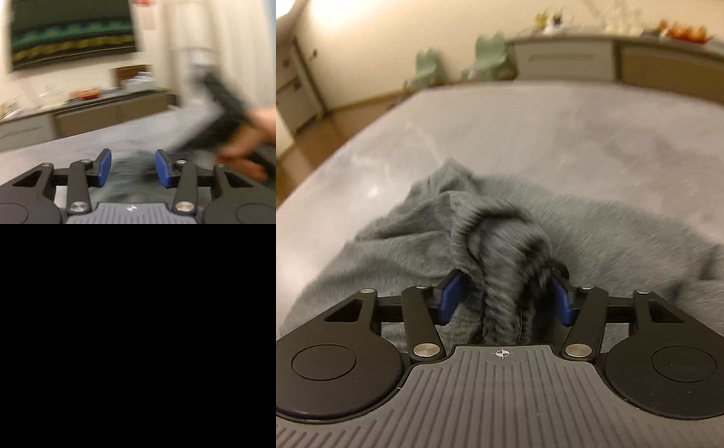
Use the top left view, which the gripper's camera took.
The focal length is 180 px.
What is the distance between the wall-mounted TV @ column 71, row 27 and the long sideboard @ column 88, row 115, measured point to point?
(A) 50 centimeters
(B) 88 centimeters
(B)
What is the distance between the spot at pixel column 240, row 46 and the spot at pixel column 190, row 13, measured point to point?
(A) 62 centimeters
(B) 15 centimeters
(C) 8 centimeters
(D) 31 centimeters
(A)
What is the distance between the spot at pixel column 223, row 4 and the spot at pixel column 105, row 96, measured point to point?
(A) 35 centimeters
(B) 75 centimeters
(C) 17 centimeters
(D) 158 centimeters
(D)
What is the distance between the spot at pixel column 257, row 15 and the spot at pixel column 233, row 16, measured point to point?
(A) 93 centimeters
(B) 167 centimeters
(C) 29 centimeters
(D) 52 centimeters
(C)
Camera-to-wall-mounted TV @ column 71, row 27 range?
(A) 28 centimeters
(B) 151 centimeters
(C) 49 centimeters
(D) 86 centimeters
(B)
